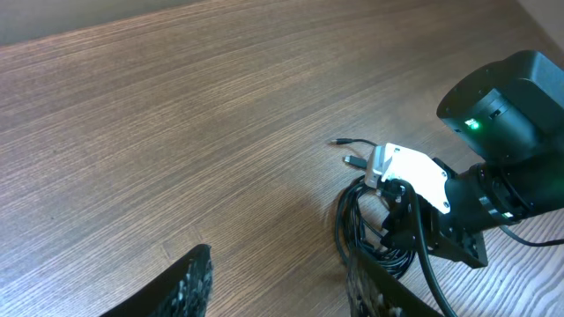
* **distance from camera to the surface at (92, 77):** 33.4 centimeters.
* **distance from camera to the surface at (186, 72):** 37.2 centimeters.
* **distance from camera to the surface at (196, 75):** 37.5 centimeters.
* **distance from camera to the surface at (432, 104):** 48.8 centimeters.
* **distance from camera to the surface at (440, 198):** 26.2 centimeters.
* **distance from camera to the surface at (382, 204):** 38.8 centimeters.
